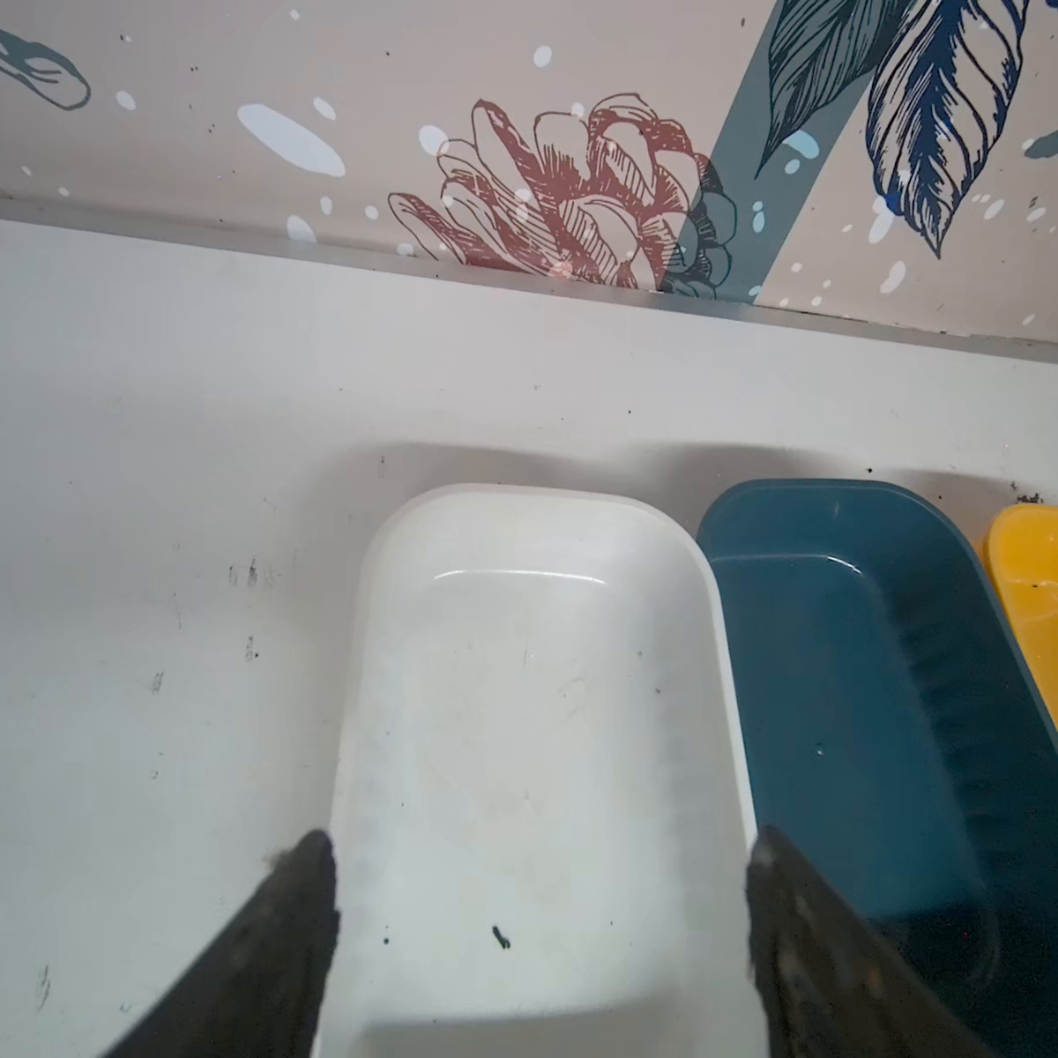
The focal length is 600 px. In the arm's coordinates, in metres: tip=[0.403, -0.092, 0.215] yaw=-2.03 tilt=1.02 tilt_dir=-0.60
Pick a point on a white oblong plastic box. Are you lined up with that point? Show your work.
White oblong plastic box: pixel (546, 809)
Going straight down, the gripper lands at: (437, 876)
Error right in the picture ≈ 0.048 m
Error up in the picture ≈ 0.026 m
Picture right, in the arm's axes = (cos(yaw), sin(yaw)) = (cos(-2.03), sin(-2.03)) = (-0.443, -0.896)
Picture up, in the arm's axes = (-sin(yaw), cos(yaw)) = (0.896, -0.443)
Move = error right × picture right + error up × picture up = 0.048 × (-0.443, -0.896) + 0.026 × (0.896, -0.443) = (0.002, -0.055) m
New position = tip + move = (0.403, -0.092) + (0.002, -0.055) = (0.405, -0.147) m
Length of the move = √(0.002² + (-0.055)²) = 0.055 m
Lined up (within 0.02 m)? 0.055 ≥ 0.02, so no
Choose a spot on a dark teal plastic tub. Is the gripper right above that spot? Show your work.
Dark teal plastic tub: pixel (910, 773)
Going straight down, the gripper lands at: (437, 876)
Error right in the picture ≈ 0.253 m
Error up in the picture ≈ 0.047 m
Picture right, in the arm's axes = (cos(yaw), sin(yaw)) = (cos(-2.03), sin(-2.03)) = (-0.443, -0.896)
Picture up, in the arm's axes = (-sin(yaw), cos(yaw)) = (0.896, -0.443)
Move = error right × picture right + error up × picture up = 0.253 × (-0.443, -0.896) + 0.047 × (0.896, -0.443) = (-0.070, -0.248) m
New position = tip + move = (0.403, -0.092) + (-0.070, -0.248) = (0.333, -0.340) m
Length of the move = √((-0.070)² + (-0.248)²) = 0.258 m
Lined up (within 0.02 m)? 0.258 ≥ 0.02, so no
